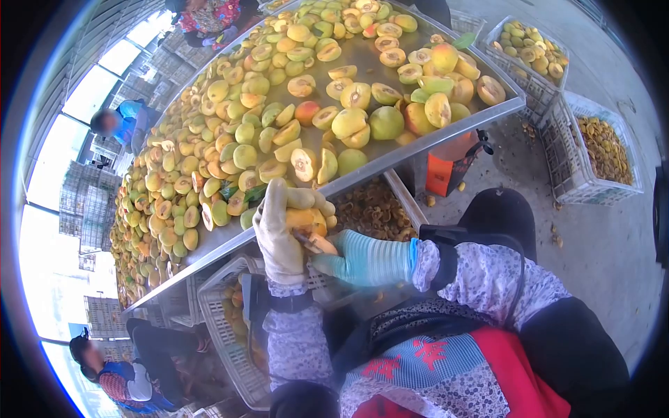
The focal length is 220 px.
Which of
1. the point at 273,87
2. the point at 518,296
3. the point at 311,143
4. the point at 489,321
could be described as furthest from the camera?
the point at 273,87

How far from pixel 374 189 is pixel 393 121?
1.421 feet

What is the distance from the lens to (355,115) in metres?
0.350

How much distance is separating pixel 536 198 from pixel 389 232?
2.014 ft

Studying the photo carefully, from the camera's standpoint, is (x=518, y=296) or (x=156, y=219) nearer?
(x=518, y=296)

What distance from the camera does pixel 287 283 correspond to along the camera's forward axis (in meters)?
0.265

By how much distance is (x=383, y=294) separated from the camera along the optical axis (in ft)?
2.284

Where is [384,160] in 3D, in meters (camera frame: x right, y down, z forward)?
(0.061, -0.086, 0.321)

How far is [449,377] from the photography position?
0.483ft

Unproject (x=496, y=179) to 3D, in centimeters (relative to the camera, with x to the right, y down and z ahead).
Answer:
(57.2, -13.6, 65.2)

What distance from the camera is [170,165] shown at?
511mm

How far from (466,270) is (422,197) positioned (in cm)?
54.3

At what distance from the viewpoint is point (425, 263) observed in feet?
0.729

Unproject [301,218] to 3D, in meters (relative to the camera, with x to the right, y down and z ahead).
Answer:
(-0.051, 0.004, 0.252)

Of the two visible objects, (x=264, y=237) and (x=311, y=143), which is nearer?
(x=264, y=237)

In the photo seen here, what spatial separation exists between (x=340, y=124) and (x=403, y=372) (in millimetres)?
390

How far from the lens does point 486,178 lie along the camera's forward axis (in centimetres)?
66.4

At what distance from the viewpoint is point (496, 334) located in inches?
6.94

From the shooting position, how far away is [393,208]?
706 millimetres

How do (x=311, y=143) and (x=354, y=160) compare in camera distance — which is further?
(x=311, y=143)

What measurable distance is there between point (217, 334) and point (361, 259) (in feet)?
2.436

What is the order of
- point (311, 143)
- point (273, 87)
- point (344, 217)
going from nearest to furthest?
1. point (311, 143)
2. point (273, 87)
3. point (344, 217)

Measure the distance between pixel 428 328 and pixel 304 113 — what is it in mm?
482
